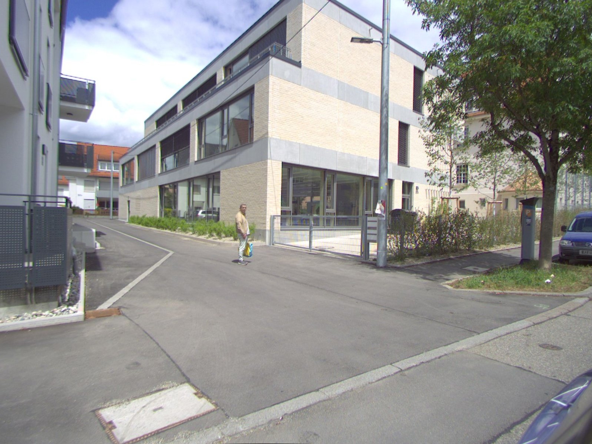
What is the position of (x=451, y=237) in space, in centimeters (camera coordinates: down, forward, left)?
(49, 1270, -516)

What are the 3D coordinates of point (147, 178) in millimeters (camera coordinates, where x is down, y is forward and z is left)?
(-3812, 32665, 13593)

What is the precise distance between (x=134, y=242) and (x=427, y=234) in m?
12.1

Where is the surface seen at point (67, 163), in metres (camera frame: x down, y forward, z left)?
(-2.62, 16.32, 10.63)

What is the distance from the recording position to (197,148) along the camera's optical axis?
23.0 meters

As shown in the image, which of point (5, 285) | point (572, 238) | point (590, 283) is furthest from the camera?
point (572, 238)

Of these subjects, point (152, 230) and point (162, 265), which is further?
point (152, 230)

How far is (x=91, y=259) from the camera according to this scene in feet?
33.6

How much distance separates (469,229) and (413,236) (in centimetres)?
375

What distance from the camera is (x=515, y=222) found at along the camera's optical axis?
55.7ft

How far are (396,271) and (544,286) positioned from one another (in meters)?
2.94

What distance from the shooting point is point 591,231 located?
12.7 meters

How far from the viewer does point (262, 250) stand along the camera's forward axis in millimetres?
13537

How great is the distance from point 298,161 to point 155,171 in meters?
18.0

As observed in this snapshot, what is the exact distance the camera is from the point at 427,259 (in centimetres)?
1121

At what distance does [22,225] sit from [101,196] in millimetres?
53835

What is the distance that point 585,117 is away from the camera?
10.1 m

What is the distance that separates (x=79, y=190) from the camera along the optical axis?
2036 inches

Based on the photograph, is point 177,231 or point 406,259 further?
point 177,231

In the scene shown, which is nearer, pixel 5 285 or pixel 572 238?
pixel 5 285

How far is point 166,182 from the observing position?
28.0 meters

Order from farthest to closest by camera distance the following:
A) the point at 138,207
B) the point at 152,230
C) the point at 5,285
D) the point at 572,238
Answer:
the point at 138,207 > the point at 152,230 > the point at 572,238 > the point at 5,285

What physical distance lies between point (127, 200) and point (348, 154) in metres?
30.1
